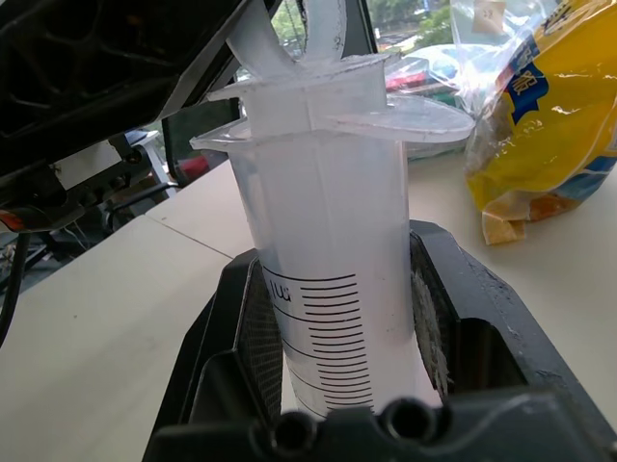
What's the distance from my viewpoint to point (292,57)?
7.0 cm.

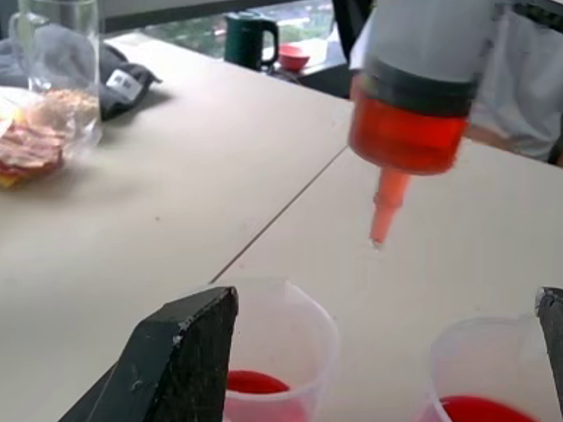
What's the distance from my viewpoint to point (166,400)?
6.7 cm.

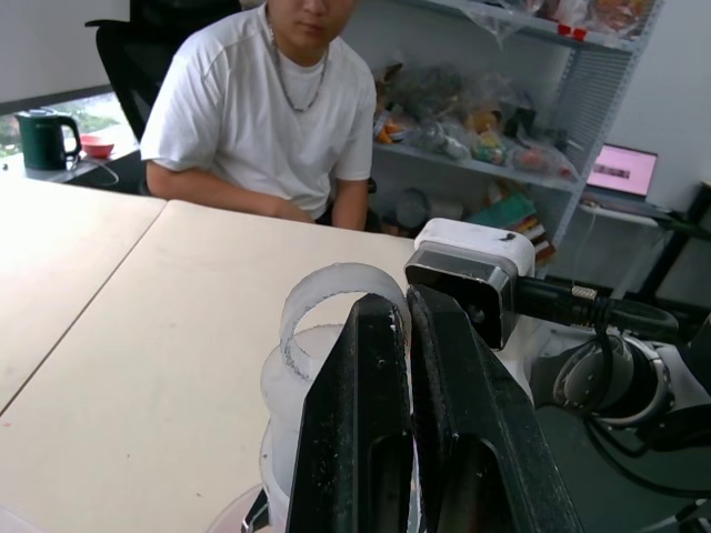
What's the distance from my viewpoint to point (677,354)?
30.1 cm.

